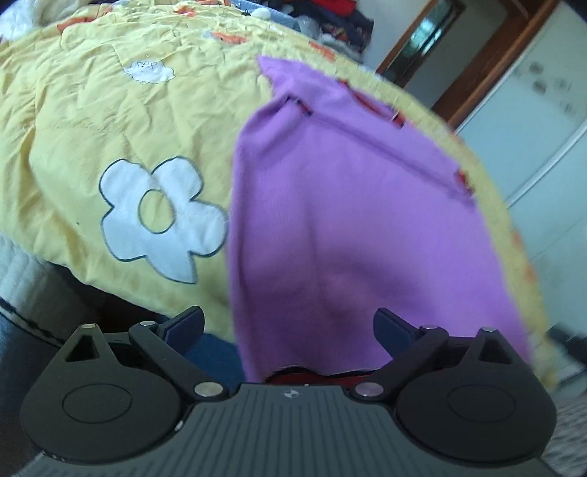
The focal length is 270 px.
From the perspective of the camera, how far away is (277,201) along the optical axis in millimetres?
208

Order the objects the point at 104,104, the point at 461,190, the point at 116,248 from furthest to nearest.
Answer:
1. the point at 461,190
2. the point at 104,104
3. the point at 116,248

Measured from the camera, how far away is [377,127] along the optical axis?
1.296 feet

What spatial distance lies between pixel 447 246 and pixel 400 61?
443.4cm

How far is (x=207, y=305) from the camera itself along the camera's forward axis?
0.639ft

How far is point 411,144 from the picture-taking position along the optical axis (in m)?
0.44

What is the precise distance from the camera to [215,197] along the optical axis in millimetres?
197

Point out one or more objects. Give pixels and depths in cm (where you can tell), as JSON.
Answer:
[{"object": "white wardrobe", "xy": [543, 128]}, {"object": "yellow bed cover", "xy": [92, 128], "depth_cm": 17.2}, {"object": "purple garment", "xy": [349, 220], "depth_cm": 23.8}]

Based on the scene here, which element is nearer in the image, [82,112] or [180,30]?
[82,112]

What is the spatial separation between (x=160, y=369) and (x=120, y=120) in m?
0.22

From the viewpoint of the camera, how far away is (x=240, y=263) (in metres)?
0.17

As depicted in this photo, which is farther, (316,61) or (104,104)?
(316,61)

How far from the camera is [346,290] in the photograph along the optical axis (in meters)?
0.20

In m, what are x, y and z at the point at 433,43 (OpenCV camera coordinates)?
(2.138, -3.003, 2.794)

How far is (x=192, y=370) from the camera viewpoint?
6.7 centimetres

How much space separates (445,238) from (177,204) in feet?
1.00

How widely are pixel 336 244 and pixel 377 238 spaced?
0.05m

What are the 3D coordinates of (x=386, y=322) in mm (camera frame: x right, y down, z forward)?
(47, 37, 124)
